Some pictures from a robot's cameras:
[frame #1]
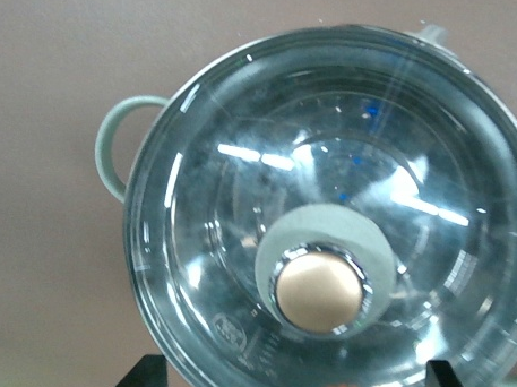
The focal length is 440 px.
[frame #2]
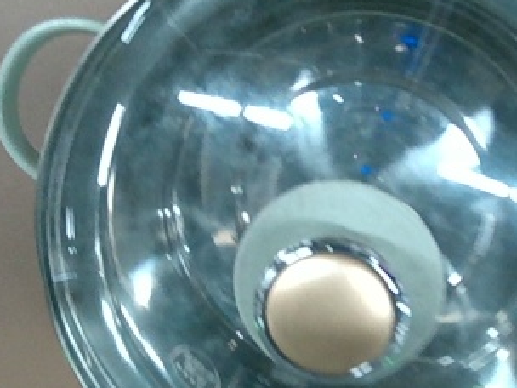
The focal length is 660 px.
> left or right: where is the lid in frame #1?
right
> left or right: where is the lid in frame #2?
right
